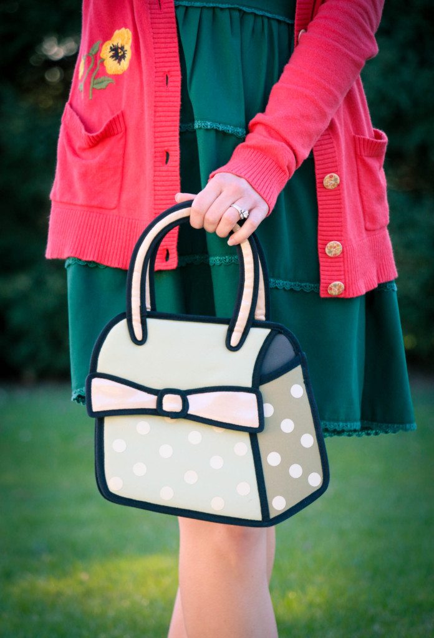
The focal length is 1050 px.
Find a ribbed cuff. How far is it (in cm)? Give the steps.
Location: (256, 173)
Edge pixels: (232, 156), (282, 189)
Size in pixels = √((282 - 232)² + (189 - 156)²) = 60 px
True size ≈ 7.6 cm
Depth = focal length · true size / size in pixels = 1050 · 7.6 / 60 = 133.0 cm
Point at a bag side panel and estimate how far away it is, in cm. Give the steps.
Location: (290, 445)
Edge pixels: (287, 372), (294, 512)
Size in pixels = √((294 - 287)² + (512 - 372)²) = 140 px
True size ≈ 17.3 cm
Depth = focal length · true size / size in pixels = 1050 · 17.3 / 140 = 129.8 cm
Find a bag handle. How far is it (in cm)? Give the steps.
Location: (246, 284)
Edge pixels: (130, 265), (268, 296)
Size in pixels = √((268 - 130)² + (296 - 265)²) = 141 px
True size ≈ 17.6 cm
Depth = focal length · true size / size in pixels = 1050 · 17.6 / 141 = 131.1 cm
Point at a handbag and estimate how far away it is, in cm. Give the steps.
Location: (202, 401)
Edge pixels: (139, 238), (254, 526)
Size in pixels = √((254 - 139)² + (526 - 238)²) = 310 px
True size ≈ 38.3 cm
Depth = focal length · true size / size in pixels = 1050 · 38.3 / 310 = 129.7 cm
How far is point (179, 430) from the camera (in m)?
1.29
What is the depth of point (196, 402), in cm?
127.9
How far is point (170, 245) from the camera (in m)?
1.37
